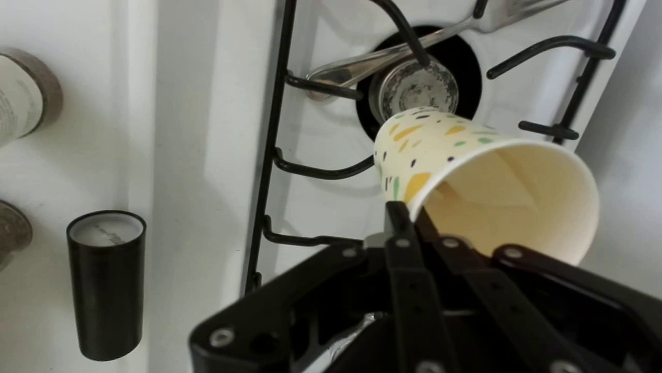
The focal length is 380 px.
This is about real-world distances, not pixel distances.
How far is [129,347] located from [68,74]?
17.8 cm

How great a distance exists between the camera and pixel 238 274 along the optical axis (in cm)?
32.7

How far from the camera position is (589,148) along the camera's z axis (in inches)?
13.66

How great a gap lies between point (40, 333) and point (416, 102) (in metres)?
0.327

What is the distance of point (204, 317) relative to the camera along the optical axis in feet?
1.121

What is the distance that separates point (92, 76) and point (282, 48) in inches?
4.43

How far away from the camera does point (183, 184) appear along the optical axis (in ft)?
0.925

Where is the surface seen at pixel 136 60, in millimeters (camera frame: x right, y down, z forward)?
(-109, -70, 210)

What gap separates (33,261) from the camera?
0.823ft

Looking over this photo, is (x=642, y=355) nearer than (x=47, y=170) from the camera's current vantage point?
Yes

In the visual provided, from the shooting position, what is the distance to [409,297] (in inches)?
3.62

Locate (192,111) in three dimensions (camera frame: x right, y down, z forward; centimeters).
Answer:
(-9.6, -5.2, 26.0)

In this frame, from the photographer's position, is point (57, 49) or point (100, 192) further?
point (100, 192)

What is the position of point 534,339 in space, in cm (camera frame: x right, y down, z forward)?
(4.0, 3.0, 7.5)

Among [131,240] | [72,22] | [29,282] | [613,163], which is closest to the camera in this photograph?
[72,22]

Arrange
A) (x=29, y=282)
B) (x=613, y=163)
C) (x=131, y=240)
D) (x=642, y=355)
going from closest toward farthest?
(x=642, y=355), (x=131, y=240), (x=29, y=282), (x=613, y=163)

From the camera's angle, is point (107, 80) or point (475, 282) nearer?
point (475, 282)

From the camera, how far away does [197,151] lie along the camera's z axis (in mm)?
273

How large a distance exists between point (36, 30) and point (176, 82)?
0.242ft

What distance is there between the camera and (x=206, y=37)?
0.791ft

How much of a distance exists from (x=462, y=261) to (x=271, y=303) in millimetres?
59

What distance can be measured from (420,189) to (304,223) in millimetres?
195

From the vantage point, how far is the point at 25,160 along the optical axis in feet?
0.731
